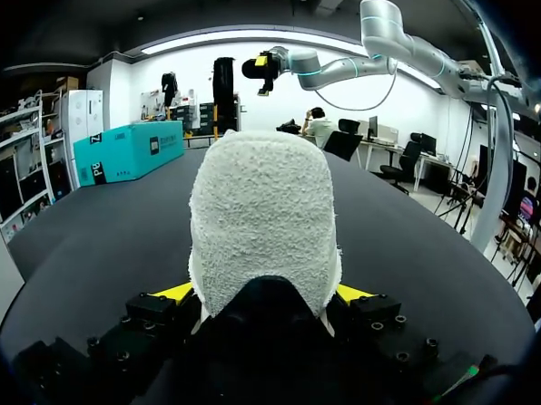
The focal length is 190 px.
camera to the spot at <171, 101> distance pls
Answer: About 7.1 feet
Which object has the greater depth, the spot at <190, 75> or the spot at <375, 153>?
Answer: The spot at <375, 153>
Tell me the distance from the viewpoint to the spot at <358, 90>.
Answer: About 9.3 feet
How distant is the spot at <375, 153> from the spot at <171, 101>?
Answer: About 11.7 feet
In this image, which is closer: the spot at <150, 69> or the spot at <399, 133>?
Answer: The spot at <150, 69>
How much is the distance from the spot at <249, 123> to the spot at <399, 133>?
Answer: About 10.1 feet
